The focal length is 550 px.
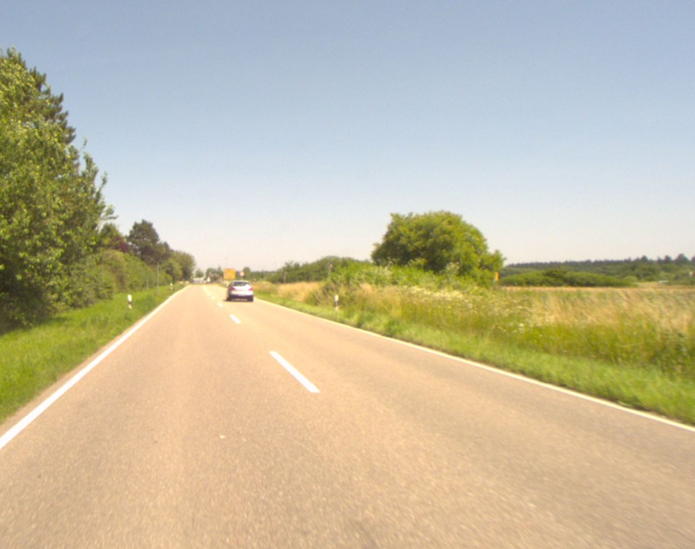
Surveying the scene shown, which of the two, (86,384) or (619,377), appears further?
(619,377)

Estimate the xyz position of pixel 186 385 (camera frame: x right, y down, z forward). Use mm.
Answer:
(-2516, 1731, 8225)

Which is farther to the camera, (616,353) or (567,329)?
(567,329)

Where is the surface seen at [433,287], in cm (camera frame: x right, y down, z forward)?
(394, 69, 3076)

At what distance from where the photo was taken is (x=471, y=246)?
3654 cm

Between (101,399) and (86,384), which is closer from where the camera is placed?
(101,399)

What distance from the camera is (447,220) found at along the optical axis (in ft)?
121

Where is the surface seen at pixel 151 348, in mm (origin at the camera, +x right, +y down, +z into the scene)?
(-4642, 1770, 12295)

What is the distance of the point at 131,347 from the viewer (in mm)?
12665

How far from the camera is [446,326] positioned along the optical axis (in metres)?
17.9

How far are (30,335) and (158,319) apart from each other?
19.2ft

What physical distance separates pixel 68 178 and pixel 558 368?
15.0 metres

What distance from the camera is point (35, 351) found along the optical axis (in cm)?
1180

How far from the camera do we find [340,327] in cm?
1996

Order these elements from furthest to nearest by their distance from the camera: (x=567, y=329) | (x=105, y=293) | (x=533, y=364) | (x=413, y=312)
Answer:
(x=105, y=293), (x=413, y=312), (x=567, y=329), (x=533, y=364)

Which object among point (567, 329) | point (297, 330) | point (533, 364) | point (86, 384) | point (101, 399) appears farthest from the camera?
point (297, 330)

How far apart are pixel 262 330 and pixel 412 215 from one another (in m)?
22.2

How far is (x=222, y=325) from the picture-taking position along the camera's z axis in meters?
18.7

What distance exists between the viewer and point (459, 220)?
37.0m

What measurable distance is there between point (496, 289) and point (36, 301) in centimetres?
2546

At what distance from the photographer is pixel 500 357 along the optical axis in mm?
11914

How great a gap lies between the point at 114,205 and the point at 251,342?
38.6 ft

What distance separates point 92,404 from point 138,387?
1.22 m
